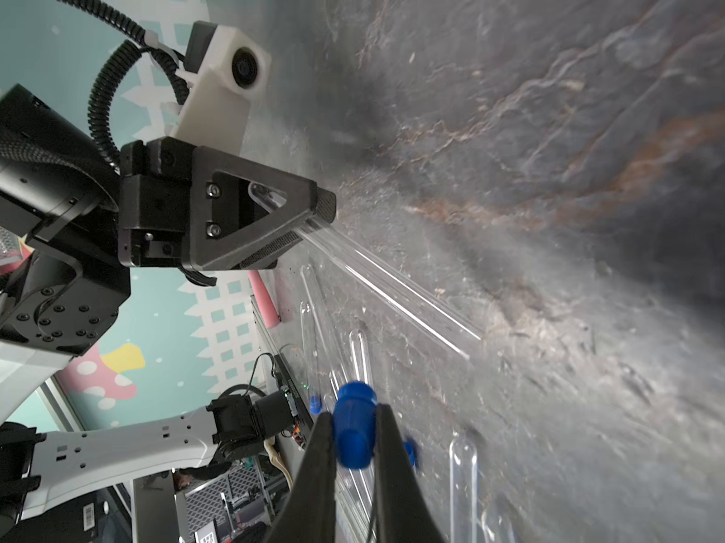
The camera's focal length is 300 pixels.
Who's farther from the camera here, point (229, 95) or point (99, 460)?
Looks like point (99, 460).
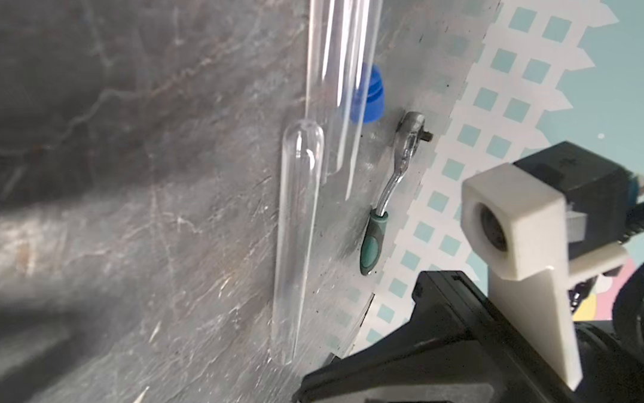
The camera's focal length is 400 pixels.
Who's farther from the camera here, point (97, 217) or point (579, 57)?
Looks like point (579, 57).
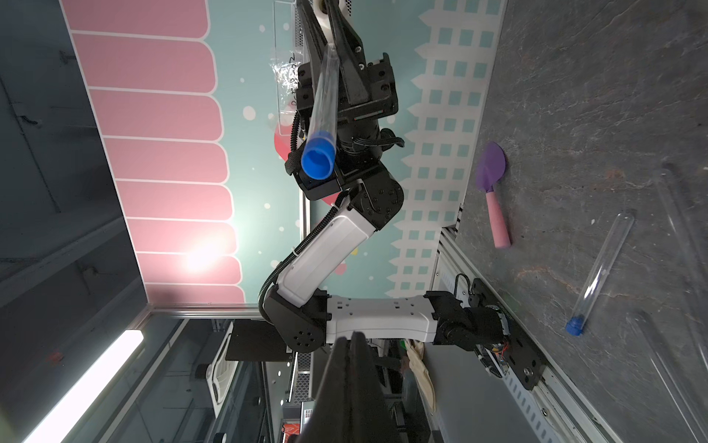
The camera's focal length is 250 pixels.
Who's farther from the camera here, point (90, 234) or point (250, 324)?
Looks like point (90, 234).
